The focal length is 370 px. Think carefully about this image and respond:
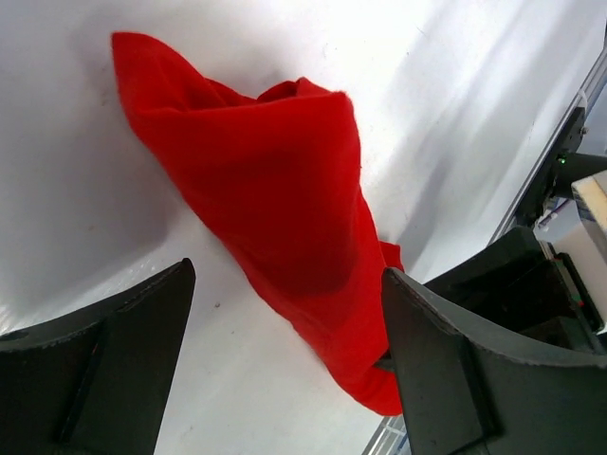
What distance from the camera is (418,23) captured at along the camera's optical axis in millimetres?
238

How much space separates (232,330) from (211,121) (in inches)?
5.29

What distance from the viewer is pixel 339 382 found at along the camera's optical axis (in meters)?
0.247

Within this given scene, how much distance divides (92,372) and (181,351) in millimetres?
116

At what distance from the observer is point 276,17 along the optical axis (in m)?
0.169

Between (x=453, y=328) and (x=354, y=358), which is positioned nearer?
(x=453, y=328)

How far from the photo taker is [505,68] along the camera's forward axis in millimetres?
340

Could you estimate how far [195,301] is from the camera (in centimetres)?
18.6

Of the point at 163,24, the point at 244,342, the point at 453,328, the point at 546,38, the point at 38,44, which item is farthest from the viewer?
the point at 546,38

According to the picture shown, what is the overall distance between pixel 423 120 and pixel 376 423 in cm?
29.8

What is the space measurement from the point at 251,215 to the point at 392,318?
63 millimetres

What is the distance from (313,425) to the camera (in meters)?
0.297

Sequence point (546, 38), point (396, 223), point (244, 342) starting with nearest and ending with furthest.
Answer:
point (244, 342) → point (396, 223) → point (546, 38)

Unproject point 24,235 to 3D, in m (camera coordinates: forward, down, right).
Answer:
(0.128, 0.002, -0.097)

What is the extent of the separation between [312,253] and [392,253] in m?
0.146

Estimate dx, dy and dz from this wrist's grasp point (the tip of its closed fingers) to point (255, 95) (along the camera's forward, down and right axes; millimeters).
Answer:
(25, -81, -16)

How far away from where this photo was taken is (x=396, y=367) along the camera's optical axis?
12.6 cm

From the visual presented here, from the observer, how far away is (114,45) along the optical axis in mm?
120

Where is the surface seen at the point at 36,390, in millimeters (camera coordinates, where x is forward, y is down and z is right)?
(63, 27, -45)

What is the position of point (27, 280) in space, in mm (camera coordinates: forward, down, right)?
(133, 18, -100)

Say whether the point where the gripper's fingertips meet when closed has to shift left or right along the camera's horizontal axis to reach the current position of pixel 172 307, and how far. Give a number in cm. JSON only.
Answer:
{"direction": "left", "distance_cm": 3.8}

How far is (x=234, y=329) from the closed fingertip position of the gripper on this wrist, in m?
0.078

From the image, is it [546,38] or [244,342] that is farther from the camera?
[546,38]

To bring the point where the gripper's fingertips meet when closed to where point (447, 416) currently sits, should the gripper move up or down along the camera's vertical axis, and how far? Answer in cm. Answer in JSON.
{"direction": "down", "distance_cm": 2.4}

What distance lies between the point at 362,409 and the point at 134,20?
0.347m

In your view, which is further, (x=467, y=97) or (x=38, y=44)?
(x=467, y=97)

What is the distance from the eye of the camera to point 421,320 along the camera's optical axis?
101mm
